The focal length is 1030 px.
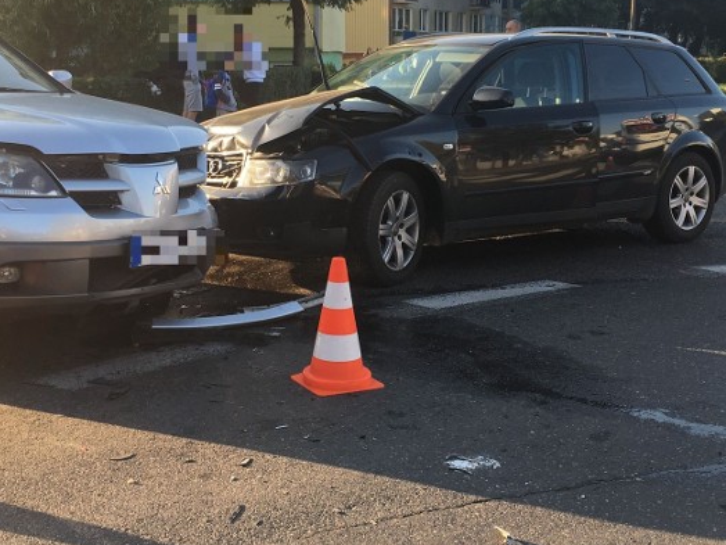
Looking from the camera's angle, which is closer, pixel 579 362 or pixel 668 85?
pixel 579 362

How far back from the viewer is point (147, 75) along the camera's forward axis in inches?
740

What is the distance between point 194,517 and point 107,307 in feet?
5.78

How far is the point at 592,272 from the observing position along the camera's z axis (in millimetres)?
7842

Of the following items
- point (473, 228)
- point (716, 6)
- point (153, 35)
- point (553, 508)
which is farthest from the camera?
point (716, 6)

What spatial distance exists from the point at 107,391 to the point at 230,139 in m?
2.63

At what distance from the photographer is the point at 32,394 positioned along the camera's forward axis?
4.65m

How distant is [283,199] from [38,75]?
1669mm

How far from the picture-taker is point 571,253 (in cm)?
867

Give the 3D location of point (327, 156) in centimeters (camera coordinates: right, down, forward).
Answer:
(-23, -75, 662)

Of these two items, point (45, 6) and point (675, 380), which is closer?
point (675, 380)

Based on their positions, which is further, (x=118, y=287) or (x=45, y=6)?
(x=45, y=6)

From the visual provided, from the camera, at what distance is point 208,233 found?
16.9 feet

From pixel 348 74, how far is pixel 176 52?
402cm

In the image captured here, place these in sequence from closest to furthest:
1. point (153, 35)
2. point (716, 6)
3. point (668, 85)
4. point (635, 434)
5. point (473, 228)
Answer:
point (635, 434) < point (473, 228) < point (668, 85) < point (153, 35) < point (716, 6)

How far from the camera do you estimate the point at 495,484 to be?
3776 mm

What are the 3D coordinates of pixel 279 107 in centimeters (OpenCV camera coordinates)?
(-58, -115, 716)

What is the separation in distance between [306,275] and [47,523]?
167 inches

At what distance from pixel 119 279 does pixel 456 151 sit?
315 cm

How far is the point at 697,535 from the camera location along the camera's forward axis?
135 inches

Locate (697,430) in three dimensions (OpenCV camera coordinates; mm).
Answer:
(1383, 653, 4405)

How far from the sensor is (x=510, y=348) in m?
5.61

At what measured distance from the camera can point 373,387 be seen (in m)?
4.86
